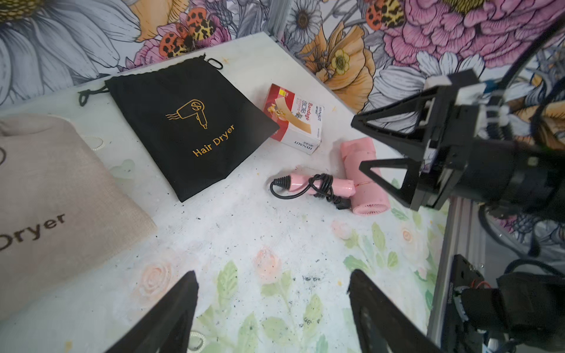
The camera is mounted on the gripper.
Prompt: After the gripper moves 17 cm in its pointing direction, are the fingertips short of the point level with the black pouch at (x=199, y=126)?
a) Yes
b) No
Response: a)

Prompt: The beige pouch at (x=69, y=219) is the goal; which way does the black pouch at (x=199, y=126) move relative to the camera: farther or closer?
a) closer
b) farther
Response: a)

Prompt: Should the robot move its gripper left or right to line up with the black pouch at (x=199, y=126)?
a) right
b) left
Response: b)

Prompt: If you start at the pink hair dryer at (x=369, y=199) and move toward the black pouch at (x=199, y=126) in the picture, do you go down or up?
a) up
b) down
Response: a)

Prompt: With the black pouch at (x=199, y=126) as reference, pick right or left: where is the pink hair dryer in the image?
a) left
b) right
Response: b)

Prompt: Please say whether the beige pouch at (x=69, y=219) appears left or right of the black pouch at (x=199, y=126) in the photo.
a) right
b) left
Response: b)

